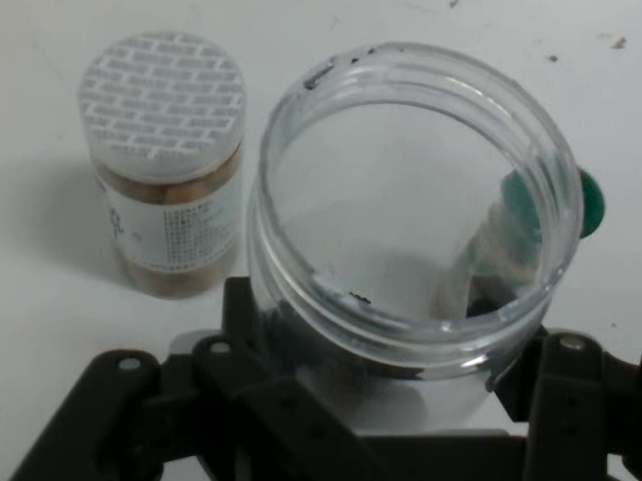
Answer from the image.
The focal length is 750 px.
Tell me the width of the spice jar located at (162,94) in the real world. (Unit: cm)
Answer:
From the image, the width of the spice jar located at (162,94) is estimated at 5.9 cm.
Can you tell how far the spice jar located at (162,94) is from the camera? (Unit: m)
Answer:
The z-distance from the camera to the spice jar located at (162,94) is 0.290 m.
